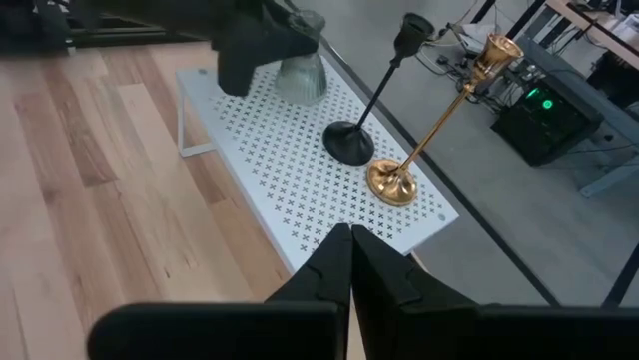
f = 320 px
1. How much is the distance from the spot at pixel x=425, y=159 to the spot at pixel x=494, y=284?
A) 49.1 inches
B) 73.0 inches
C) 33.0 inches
C
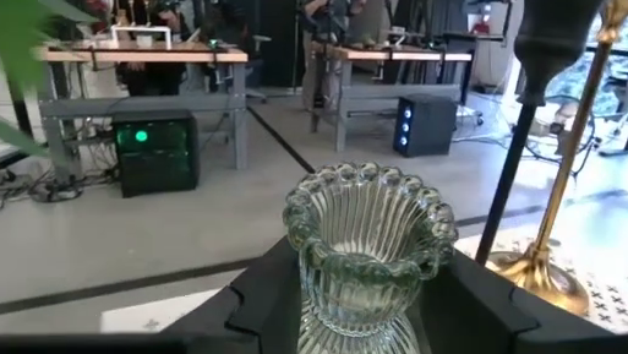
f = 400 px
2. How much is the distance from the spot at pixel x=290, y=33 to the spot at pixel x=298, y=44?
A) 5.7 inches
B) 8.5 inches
A
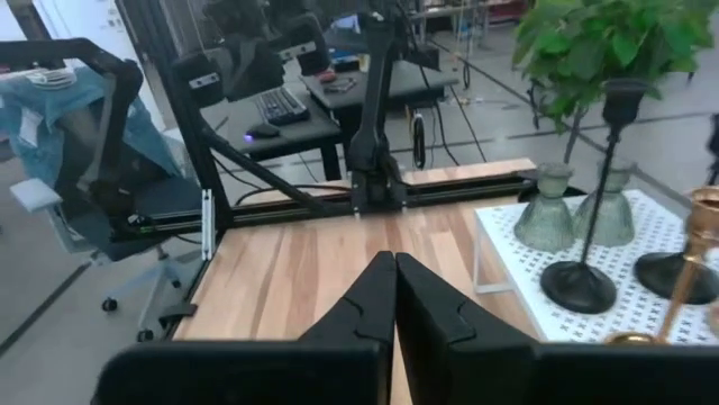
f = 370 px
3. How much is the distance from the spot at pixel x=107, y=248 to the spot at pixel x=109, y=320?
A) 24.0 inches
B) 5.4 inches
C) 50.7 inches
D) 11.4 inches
A
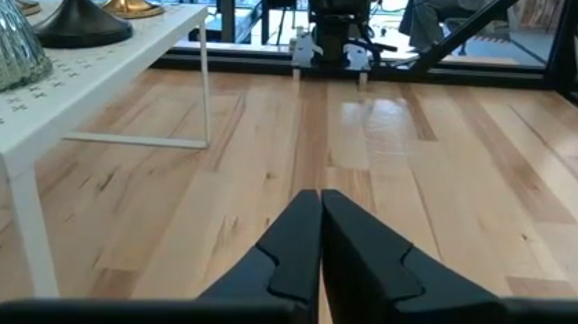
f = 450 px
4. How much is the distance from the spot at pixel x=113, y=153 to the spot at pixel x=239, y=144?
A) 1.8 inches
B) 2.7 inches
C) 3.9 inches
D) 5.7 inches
D
